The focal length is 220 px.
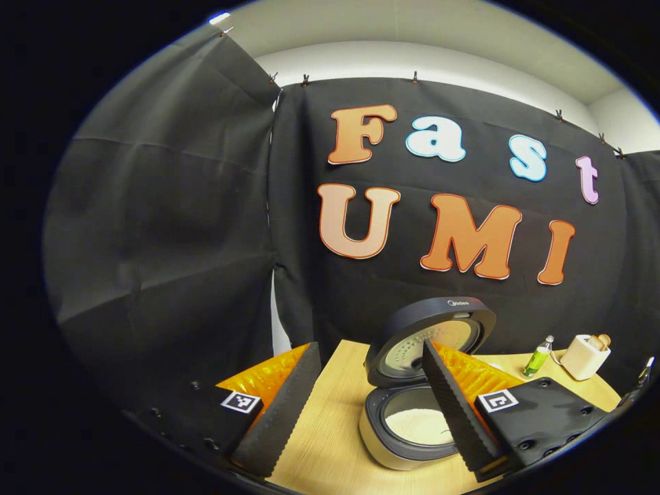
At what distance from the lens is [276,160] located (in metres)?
0.922

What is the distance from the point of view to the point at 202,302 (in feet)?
1.990

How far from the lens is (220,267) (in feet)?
2.280

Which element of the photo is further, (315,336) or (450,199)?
(315,336)

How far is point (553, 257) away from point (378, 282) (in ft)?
2.489

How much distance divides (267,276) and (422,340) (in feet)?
2.654

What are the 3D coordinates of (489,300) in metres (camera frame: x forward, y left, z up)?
(0.653, -0.598, -0.235)

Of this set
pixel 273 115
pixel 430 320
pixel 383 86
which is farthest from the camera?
pixel 273 115

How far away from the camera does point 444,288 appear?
0.723 metres

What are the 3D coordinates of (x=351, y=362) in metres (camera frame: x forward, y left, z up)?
(0.666, -0.059, -0.454)

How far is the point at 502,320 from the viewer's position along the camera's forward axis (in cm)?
63.0

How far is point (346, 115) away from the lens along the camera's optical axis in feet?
2.650

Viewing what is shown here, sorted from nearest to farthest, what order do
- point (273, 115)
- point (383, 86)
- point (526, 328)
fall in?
1. point (526, 328)
2. point (383, 86)
3. point (273, 115)

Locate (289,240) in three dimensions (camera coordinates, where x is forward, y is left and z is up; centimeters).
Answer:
(97.8, 18.6, 3.7)

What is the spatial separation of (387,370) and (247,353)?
2.448 feet

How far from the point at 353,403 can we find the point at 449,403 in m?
0.549

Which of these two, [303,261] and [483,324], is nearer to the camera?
[483,324]

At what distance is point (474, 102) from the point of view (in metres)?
0.589

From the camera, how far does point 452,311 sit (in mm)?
255

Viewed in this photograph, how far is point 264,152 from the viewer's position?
2.966ft

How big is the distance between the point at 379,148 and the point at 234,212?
62.7 centimetres

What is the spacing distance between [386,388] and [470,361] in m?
0.355

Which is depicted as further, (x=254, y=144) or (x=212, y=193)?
(x=254, y=144)
